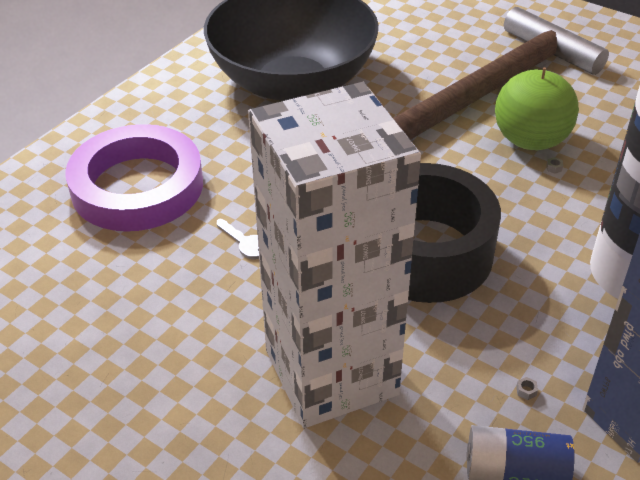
**Tell me if the box @ x=334, y=246 is nearer to the camera than 40cm. Format: JSON**
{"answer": false}

**how about point x=277, y=133, is it farther than 70cm from the camera
Format: JSON**
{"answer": false}

**What's the depth of the battery @ x=518, y=455 in this frame in centimetres? Format: JSON**
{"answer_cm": 54.7}

**Looking at this photo, what's the depth of the hammer @ x=504, y=68 in centimetres? Format: JSON**
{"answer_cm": 86.1}

**How far away from the viewer does point x=85, y=128 sit in centimetres? Format: JSON**
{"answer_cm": 83.6}

**depth of point x=197, y=163
Report lengths in centimetres. Format: JSON**
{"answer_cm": 76.0}

